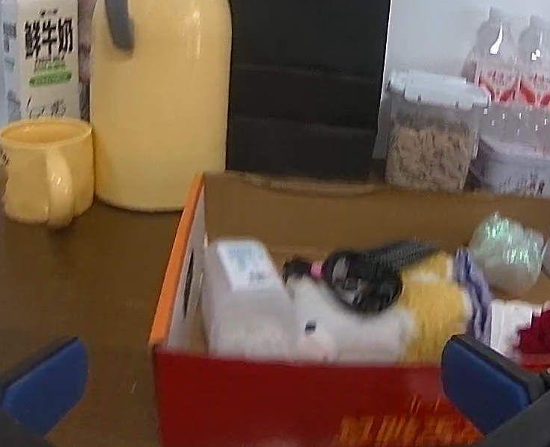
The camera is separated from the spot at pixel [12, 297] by 37.5 centimeters.
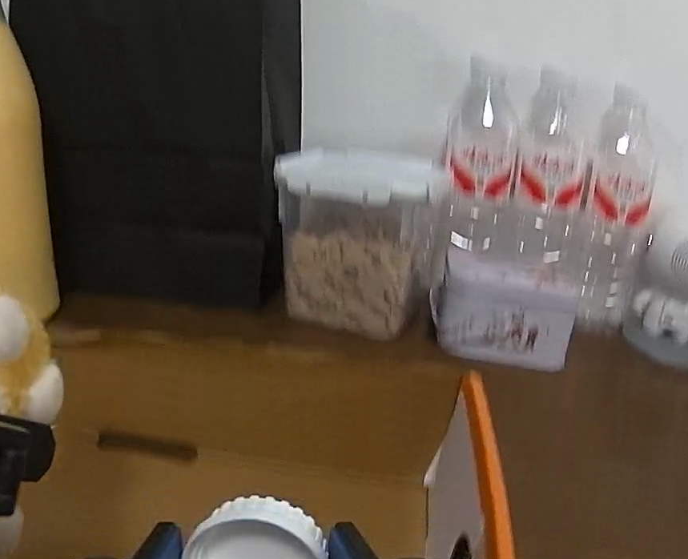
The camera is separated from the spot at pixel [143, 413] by 29.4 centimeters.
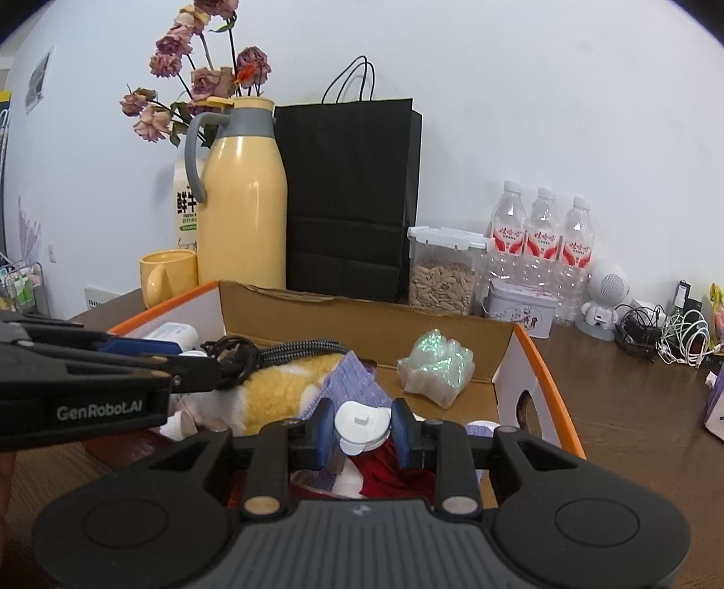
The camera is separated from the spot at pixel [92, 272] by 94.6 centimeters.
